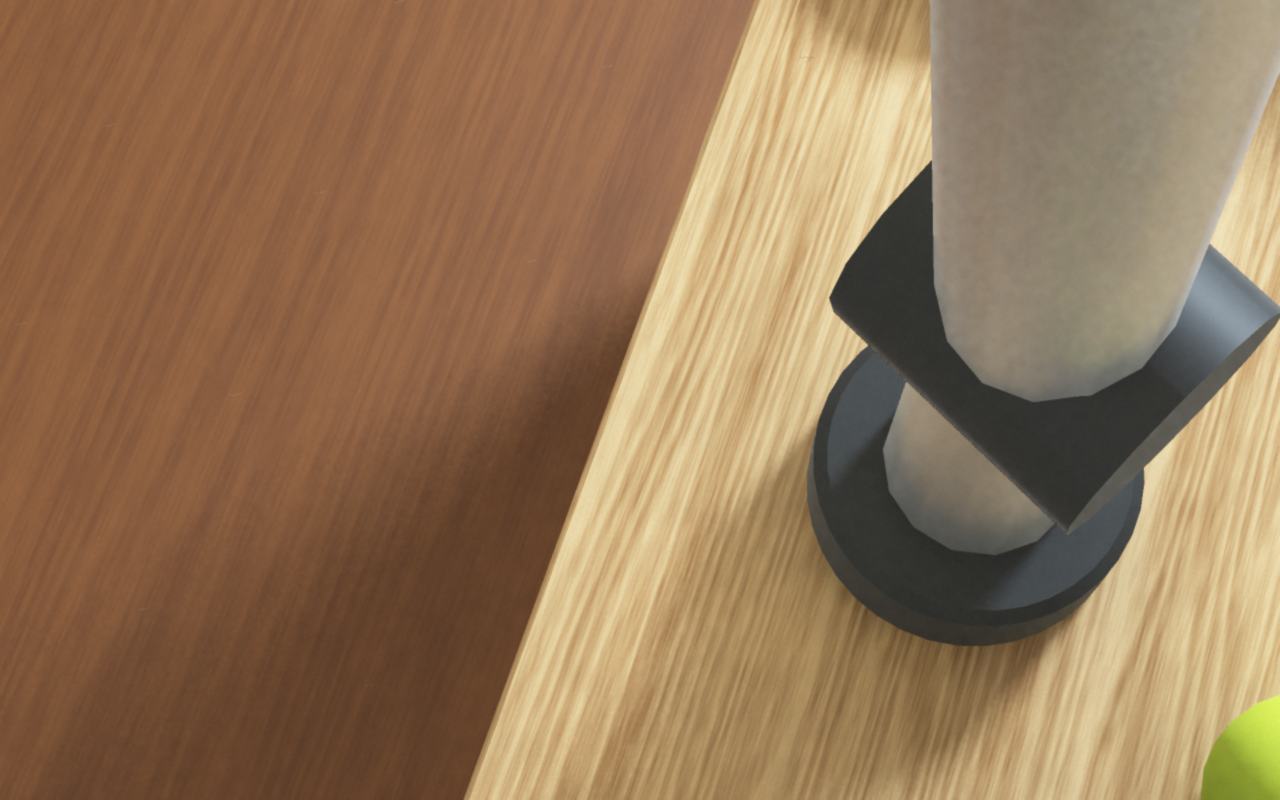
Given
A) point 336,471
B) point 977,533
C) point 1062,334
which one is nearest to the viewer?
point 1062,334

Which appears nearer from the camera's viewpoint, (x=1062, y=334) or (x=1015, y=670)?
(x=1062, y=334)

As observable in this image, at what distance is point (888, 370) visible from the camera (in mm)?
768

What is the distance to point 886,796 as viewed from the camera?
0.760 meters

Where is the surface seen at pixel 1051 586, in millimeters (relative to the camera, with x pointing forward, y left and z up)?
(746, -126, -57)

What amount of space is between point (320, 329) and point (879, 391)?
953 mm

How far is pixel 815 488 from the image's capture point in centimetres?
76.2

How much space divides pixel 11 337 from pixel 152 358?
0.098 meters

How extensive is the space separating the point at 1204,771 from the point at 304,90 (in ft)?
3.684

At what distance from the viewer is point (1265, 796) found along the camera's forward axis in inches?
27.90

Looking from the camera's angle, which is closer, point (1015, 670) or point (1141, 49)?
point (1141, 49)

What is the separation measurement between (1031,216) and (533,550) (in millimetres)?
1193

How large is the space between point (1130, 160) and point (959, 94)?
32 millimetres

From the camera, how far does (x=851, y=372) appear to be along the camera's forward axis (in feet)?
2.524

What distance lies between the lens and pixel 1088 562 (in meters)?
0.749

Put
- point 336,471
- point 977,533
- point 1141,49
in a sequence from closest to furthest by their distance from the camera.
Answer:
point 1141,49, point 977,533, point 336,471

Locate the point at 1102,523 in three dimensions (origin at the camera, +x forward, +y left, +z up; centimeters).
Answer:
(75.3, -14.3, -3.8)

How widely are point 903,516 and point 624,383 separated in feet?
0.354

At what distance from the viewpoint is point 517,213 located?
5.581 feet

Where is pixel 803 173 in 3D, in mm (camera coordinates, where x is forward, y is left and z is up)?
(828, -55, 77)

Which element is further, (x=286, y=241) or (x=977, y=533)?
(x=286, y=241)

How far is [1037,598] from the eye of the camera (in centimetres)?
74.5

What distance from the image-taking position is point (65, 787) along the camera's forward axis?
1.570m
